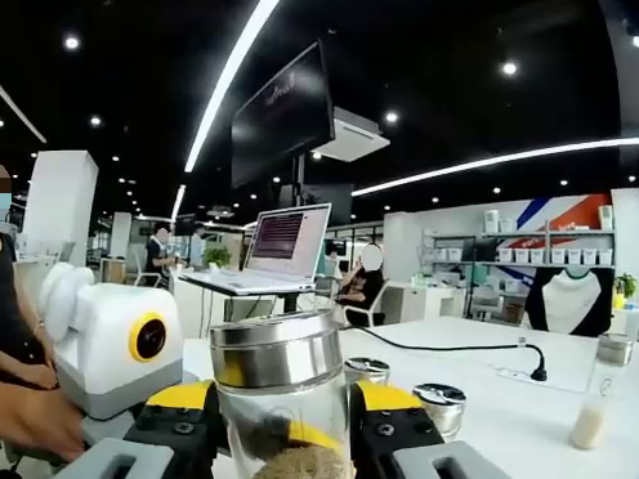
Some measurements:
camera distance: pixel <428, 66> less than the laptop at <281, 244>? Nope.
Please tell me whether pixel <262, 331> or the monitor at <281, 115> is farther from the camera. The monitor at <281, 115>.
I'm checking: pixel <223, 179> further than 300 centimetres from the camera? Yep.
